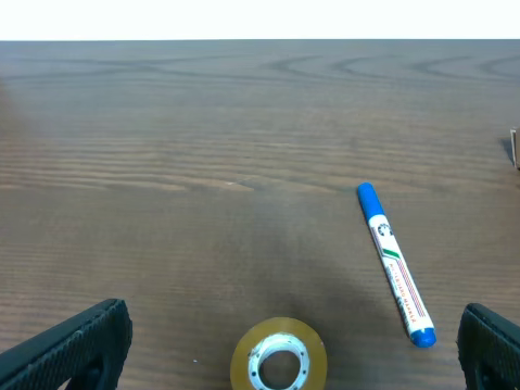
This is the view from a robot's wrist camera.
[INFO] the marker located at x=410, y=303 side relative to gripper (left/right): right
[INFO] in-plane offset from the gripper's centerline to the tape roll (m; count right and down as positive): (-0.006, +0.099)
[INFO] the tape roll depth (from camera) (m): 0.215
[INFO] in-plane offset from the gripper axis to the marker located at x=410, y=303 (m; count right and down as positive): (+0.079, +0.093)
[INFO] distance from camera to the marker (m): 0.231
